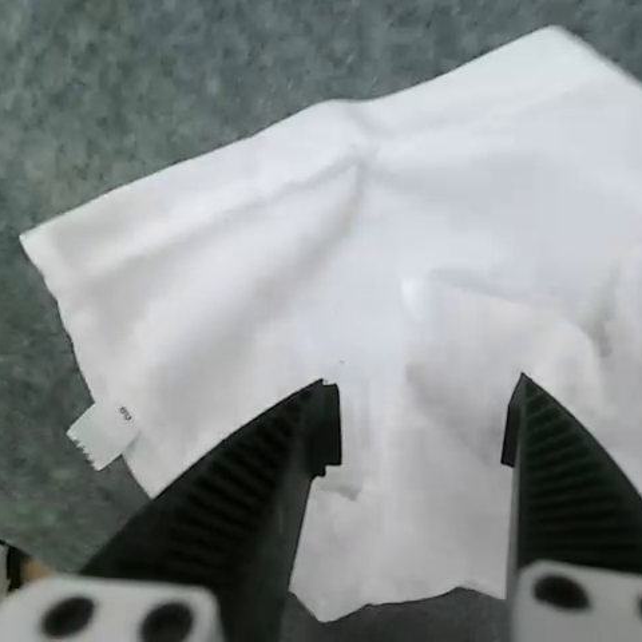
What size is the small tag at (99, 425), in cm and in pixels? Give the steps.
Actual size ≈ 1.7 cm
Endpoints: (87, 411), (122, 452)
Size in pixels = √((122 − 87)² + (452 − 411)²) = 54 px
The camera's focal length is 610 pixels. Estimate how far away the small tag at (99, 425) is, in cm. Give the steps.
Depth = focal length × actual size / size in pixels = 610 × 1.7 / 54 = 19.2 cm
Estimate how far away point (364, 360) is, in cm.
17.9
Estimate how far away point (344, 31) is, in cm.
15.1
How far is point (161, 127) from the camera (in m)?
0.161
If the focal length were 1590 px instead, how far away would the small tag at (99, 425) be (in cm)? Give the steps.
Depth = focal length × actual size / size in pixels = 1590 × 1.7 / 54 = 50.1 cm
